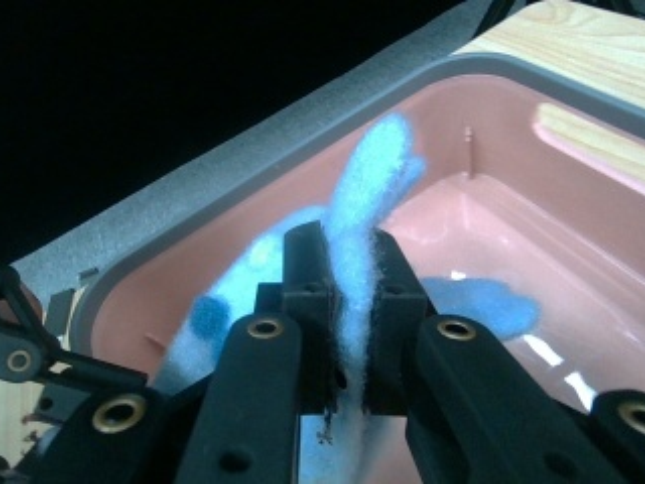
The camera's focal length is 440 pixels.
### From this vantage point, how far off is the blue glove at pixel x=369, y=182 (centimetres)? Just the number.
10.4

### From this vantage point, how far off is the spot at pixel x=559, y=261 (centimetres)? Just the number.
25.3

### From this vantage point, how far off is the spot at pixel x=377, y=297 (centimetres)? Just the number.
7.7

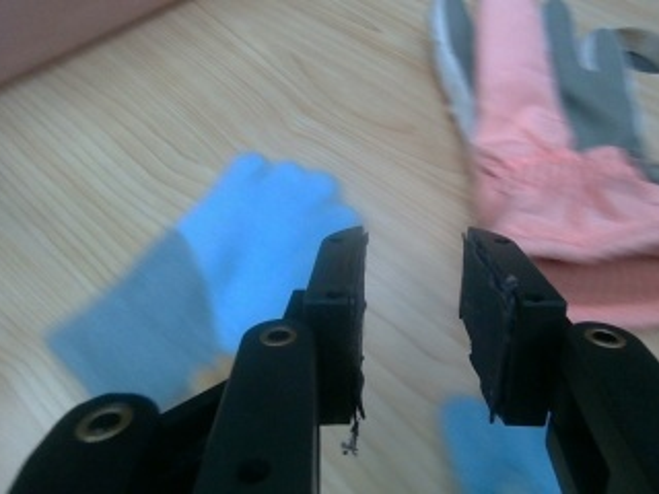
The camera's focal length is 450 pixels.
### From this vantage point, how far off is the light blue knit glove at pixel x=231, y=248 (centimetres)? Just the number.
19.8

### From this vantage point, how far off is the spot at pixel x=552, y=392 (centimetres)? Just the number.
7.2

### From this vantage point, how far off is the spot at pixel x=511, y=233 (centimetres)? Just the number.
15.4

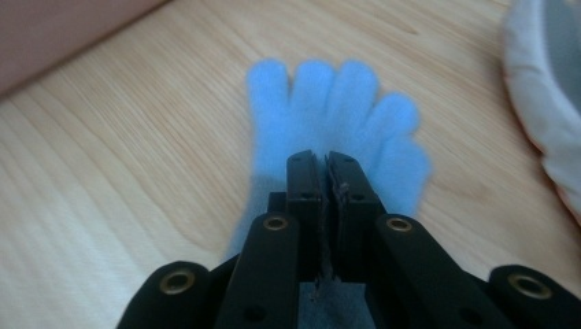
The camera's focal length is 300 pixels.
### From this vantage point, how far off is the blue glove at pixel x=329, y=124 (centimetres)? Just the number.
11.6

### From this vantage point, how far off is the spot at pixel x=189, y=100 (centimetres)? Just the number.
14.4

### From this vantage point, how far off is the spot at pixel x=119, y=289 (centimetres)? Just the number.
10.8

